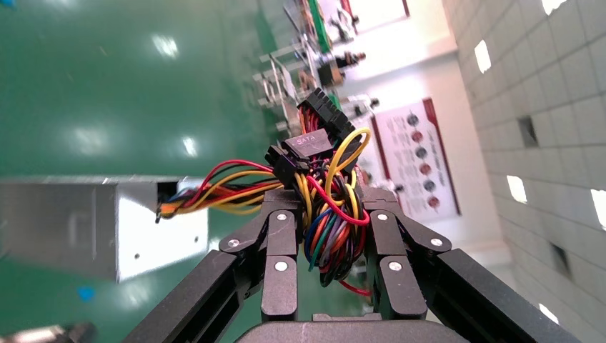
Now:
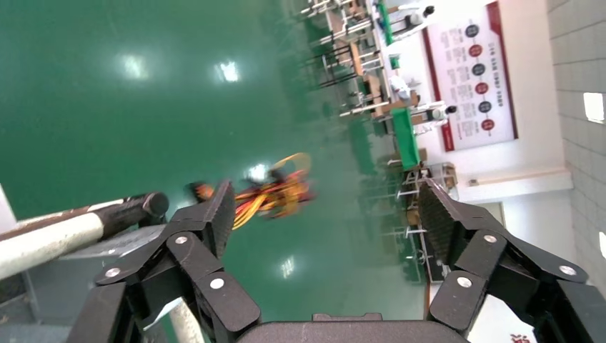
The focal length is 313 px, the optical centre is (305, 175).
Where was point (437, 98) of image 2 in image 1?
[387, 177]
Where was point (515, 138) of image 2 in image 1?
[459, 215]
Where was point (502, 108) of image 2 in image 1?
[444, 188]
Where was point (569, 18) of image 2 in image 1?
[487, 116]
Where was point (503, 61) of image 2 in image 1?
[441, 147]
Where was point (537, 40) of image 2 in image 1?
[466, 130]
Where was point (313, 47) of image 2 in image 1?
[270, 132]
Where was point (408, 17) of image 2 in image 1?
[357, 108]
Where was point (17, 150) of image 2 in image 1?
out of view
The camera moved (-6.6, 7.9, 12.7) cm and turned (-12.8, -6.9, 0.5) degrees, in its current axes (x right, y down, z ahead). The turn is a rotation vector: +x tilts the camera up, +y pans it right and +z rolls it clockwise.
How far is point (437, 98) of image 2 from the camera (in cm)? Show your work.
In image 1: (387, 177)
Lens distortion: small
Without the rotation = (387, 177) rotated by (12.8, 6.9, -0.5) degrees = (431, 104)
Disparity in x = 431 - 437 = -6 px, too small to triangulate
Estimated depth ≈ 570.9 cm
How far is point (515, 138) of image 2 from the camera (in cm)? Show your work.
In image 1: (459, 215)
Lens distortion: small
Without the rotation = (459, 215) rotated by (12.8, 6.9, -0.5) degrees = (509, 143)
Disparity in x = 509 - 515 = -6 px, too small to triangulate
Estimated depth ≈ 537.0 cm
